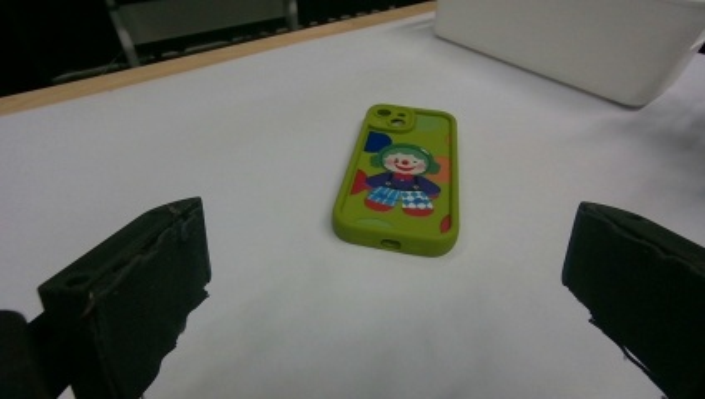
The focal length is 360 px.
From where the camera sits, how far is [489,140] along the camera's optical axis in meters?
0.299

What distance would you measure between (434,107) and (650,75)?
19.1cm

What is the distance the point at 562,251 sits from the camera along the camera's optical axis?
21.2 centimetres

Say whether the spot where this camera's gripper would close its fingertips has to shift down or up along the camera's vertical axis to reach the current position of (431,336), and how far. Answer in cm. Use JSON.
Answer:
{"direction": "down", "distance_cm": 5.8}

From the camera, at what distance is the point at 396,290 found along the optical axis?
7.52 inches

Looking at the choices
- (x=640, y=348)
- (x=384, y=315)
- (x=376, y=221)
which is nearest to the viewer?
(x=640, y=348)

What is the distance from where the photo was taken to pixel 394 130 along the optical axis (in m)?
0.284

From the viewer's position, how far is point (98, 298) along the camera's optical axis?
5.7 centimetres

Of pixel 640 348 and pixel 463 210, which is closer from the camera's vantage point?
pixel 640 348

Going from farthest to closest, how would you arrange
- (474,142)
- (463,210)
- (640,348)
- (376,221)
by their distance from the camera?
(474,142) → (463,210) → (376,221) → (640,348)

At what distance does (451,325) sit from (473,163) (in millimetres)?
138

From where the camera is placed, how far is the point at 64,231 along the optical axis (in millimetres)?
217

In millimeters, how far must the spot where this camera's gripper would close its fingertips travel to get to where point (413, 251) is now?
99

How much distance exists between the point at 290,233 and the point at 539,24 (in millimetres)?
340

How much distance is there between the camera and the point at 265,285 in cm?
19.2

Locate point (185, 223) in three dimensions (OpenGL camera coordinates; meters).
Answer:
(-0.037, -0.005, -0.080)

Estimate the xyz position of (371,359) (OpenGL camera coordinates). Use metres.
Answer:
(0.009, -0.073, -0.164)

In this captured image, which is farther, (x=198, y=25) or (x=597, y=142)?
(x=198, y=25)

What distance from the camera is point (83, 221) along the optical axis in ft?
0.732

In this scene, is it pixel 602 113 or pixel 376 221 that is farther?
pixel 602 113

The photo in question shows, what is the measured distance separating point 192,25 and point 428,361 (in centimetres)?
181.3

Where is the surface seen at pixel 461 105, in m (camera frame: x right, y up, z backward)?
(0.103, 0.090, -0.342)

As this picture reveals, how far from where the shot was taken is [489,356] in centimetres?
16.6

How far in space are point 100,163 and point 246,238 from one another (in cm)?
14.3

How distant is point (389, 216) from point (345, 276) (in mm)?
46

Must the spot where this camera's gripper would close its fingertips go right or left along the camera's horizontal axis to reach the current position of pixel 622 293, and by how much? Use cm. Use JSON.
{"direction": "right", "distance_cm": 3.7}

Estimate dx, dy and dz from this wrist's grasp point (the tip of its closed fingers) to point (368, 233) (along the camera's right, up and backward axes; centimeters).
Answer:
(0.0, -1.2, -9.4)
